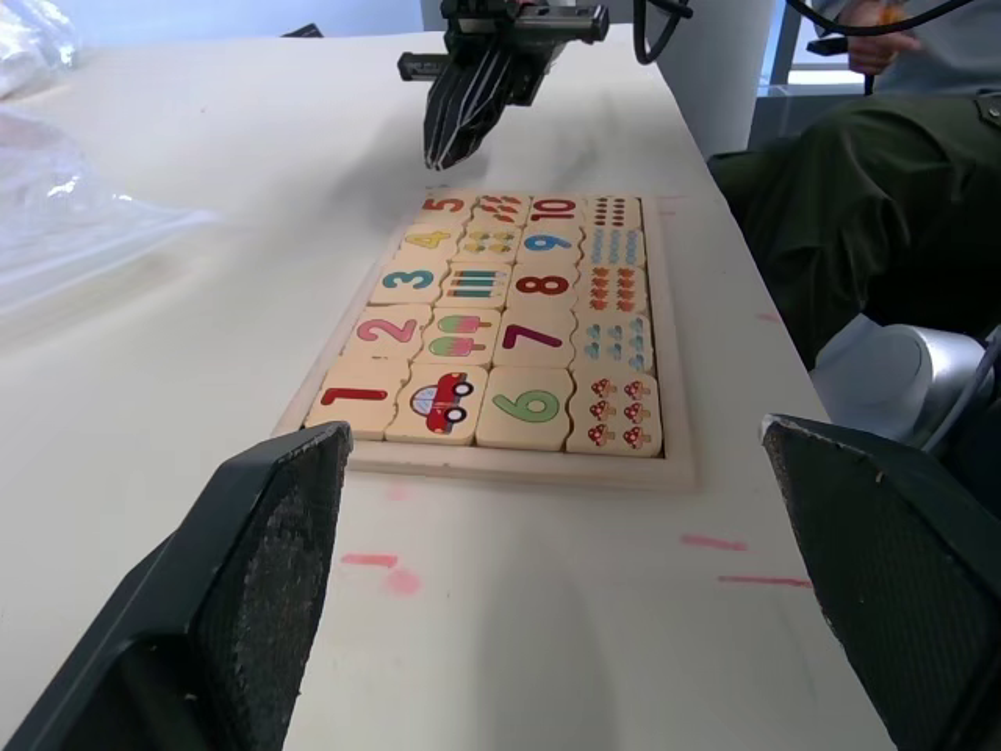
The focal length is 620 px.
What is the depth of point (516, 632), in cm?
14.1
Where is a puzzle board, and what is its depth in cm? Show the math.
Location: (502, 351)
Edge pixels: (339, 326), (676, 344)
Apparent size = sqrt((676 - 339)**2 + (344 - 326)**2) = 337 px
Physical size ~ 12.6 cm
Depth = focal length * physical size / apparent size = 620 * 12.6 / 337 = 23.2 cm
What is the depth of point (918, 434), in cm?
35.4
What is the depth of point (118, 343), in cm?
23.8
